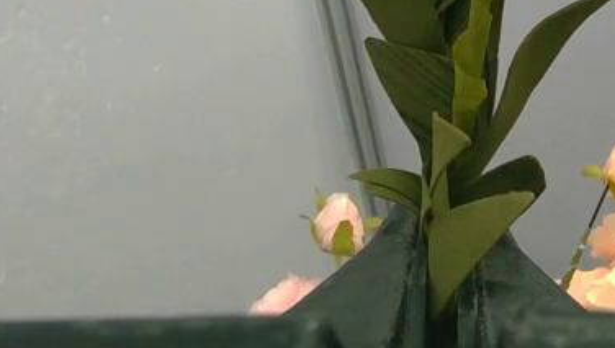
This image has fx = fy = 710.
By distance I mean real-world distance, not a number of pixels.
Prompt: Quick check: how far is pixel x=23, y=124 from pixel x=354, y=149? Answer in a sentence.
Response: The distance from pixel x=23, y=124 to pixel x=354, y=149 is 41.3 centimetres.

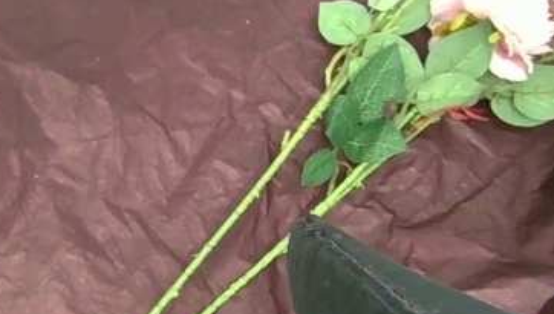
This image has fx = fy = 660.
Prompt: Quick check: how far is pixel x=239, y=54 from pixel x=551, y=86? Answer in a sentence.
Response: The distance from pixel x=239, y=54 to pixel x=551, y=86 is 19.2 centimetres.

